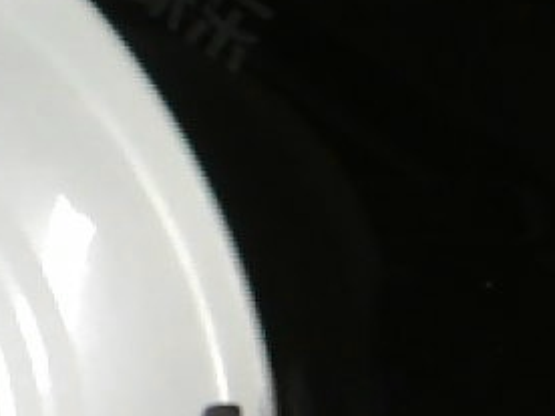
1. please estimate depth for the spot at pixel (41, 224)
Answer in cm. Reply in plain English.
The spot at pixel (41, 224) sits 15.0 centimeters from the camera.
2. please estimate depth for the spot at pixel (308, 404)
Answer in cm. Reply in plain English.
The spot at pixel (308, 404) sits 10.7 centimeters from the camera.
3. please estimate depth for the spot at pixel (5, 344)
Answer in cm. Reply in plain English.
The spot at pixel (5, 344) sits 15.5 centimeters from the camera.
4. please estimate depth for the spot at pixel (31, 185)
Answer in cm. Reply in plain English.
The spot at pixel (31, 185) sits 15.0 centimeters from the camera.
